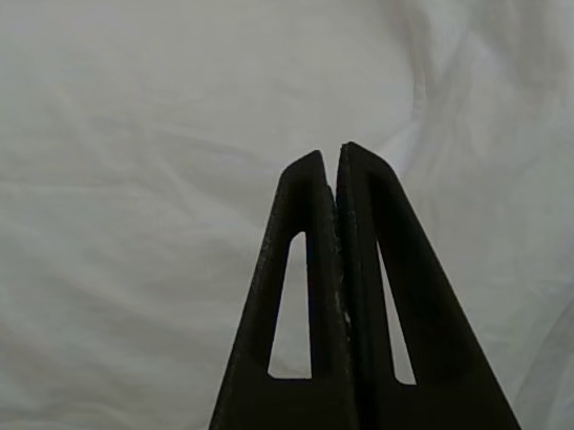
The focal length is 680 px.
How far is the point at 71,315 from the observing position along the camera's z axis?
1.402ft

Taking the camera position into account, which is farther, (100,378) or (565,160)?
(100,378)

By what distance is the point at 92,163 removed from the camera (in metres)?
0.417

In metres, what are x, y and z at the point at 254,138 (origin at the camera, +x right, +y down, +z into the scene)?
(-0.019, -0.047, 0.411)

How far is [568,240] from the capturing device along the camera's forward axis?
36.3cm

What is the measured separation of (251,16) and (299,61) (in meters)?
0.054

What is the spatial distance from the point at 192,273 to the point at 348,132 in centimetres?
12.7

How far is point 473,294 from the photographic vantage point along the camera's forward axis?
0.361 metres

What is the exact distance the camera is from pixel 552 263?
0.364 meters

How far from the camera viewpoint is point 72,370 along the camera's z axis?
0.440 meters

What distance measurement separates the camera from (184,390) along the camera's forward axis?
1.452 ft

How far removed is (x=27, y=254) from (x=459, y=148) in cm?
26.7

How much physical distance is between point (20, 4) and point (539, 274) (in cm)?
37.4

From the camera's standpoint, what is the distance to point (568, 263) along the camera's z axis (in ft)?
1.200

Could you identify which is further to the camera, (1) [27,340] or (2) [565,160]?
(1) [27,340]

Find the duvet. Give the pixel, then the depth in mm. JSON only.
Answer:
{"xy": [21, 130], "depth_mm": 420}

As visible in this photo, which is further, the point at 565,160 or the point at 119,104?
the point at 119,104

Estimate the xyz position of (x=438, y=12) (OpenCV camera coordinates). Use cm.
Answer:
(8.4, -11.3, 37.6)
